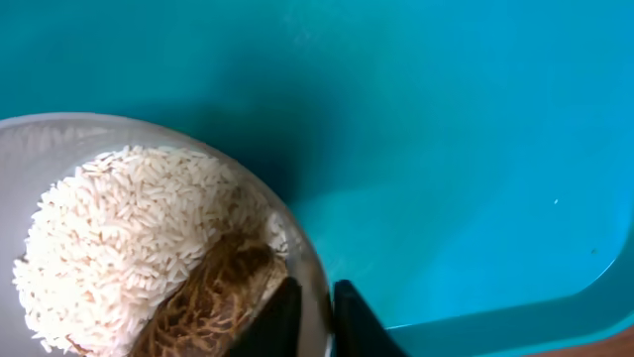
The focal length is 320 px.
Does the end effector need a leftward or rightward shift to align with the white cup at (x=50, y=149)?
Left.
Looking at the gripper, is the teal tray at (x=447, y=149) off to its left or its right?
Right.
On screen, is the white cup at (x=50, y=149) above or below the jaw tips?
Above.
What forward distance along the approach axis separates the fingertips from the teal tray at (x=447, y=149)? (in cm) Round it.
Approx. 5 cm.
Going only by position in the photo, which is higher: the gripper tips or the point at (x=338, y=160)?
The point at (x=338, y=160).
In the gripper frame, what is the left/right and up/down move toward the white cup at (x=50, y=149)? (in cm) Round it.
Left: 8 cm; up: 4 cm.
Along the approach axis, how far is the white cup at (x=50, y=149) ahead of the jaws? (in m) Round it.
Approx. 0.02 m.
